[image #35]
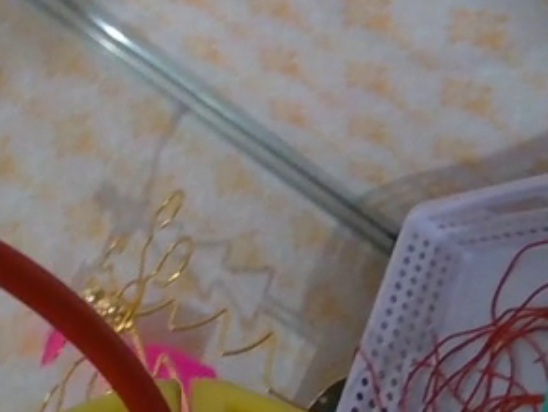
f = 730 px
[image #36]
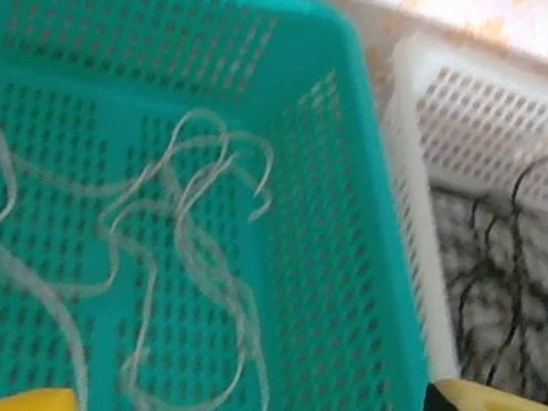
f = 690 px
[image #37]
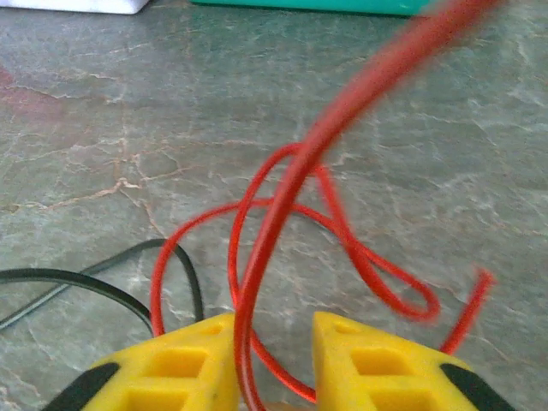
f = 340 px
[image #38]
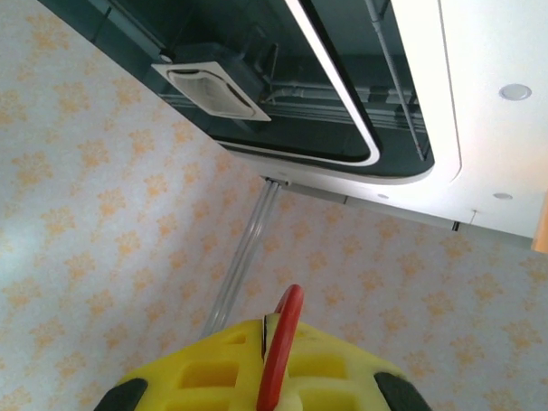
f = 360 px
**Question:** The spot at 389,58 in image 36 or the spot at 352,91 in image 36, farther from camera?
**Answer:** The spot at 389,58 in image 36

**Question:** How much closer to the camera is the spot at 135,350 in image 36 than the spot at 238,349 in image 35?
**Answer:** 50.0 cm

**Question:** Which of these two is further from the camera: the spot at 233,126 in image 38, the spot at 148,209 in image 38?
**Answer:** The spot at 233,126 in image 38

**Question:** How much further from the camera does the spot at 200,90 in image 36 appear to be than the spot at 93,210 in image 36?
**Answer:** 6.9 cm

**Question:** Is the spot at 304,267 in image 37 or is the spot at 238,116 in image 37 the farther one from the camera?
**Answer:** The spot at 238,116 in image 37

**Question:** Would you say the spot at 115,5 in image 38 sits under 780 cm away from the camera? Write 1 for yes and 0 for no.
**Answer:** 1

